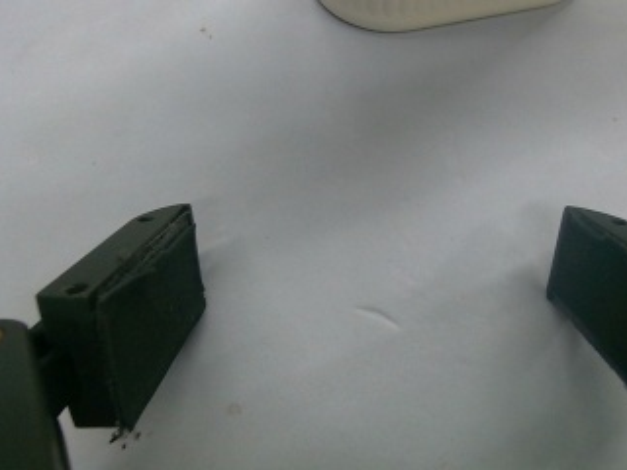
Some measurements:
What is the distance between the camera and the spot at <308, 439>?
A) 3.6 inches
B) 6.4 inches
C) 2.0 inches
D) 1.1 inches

A)

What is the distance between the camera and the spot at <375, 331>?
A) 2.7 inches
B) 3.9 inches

B)

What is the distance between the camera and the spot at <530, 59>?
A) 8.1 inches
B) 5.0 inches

B)

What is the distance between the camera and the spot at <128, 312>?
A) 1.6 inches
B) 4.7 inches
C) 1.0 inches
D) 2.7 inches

D)

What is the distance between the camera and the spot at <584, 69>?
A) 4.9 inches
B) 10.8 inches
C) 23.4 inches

A)

